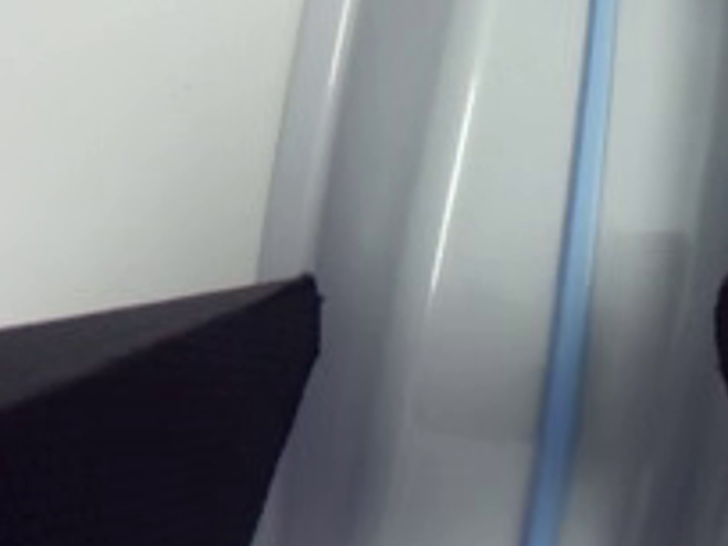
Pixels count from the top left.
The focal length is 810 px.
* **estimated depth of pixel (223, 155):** 195 millimetres
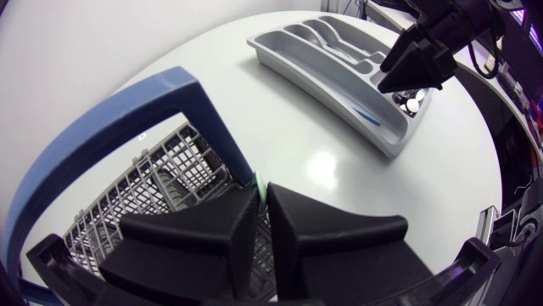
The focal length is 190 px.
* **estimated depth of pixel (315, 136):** 286 millimetres
